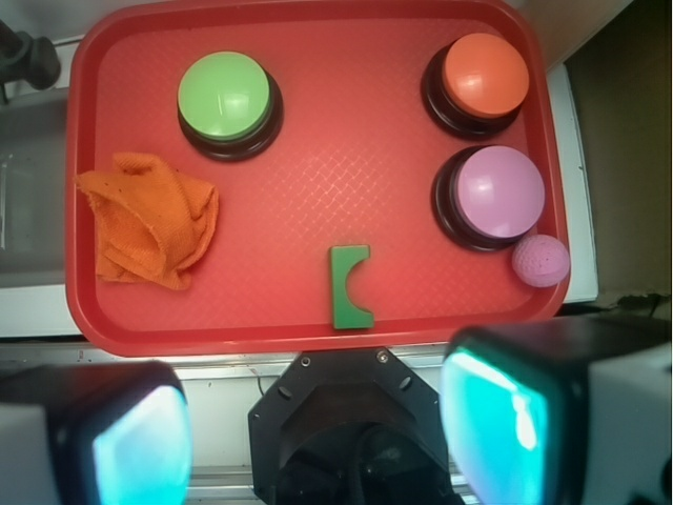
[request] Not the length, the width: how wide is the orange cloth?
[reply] Approx. 8.6 centimeters.
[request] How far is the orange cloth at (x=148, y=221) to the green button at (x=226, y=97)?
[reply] Approx. 11.1 centimeters.
